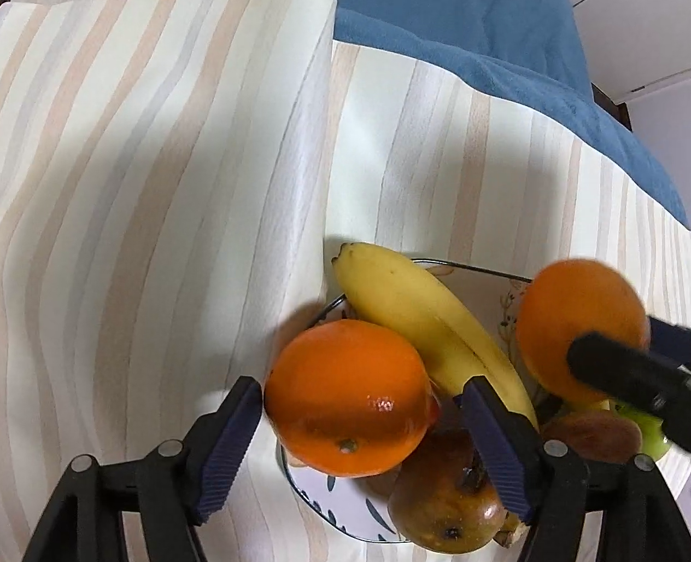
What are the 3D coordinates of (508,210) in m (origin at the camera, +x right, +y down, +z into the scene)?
(0.109, -0.047, 0.206)

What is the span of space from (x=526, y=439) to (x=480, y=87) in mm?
198

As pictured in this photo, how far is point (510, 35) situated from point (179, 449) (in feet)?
2.928

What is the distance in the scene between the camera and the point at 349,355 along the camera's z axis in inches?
4.70

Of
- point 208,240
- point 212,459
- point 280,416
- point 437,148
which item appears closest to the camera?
point 212,459

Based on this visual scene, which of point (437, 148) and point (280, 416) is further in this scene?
point (437, 148)

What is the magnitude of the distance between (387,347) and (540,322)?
64 mm

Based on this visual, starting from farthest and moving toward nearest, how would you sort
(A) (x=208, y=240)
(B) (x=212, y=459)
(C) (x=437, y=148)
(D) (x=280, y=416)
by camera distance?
1. (C) (x=437, y=148)
2. (A) (x=208, y=240)
3. (D) (x=280, y=416)
4. (B) (x=212, y=459)

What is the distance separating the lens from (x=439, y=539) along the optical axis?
0.122 metres

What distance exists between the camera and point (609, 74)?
1188 mm

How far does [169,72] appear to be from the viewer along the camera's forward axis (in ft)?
0.460

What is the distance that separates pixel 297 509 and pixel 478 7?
0.923 m

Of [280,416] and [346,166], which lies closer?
[280,416]

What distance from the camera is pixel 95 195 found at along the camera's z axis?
129 millimetres

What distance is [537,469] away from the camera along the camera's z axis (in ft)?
0.208

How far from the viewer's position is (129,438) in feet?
0.435

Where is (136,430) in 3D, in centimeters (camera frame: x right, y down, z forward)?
(-10.5, 7.4, 13.4)

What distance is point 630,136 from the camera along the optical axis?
0.738 feet

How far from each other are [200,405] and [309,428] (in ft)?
0.217

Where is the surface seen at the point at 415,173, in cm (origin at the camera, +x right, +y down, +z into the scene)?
(3.9, -6.1, 18.4)

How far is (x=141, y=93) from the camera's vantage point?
137mm

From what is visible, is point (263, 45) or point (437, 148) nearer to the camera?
point (263, 45)

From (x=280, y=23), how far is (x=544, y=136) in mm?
187
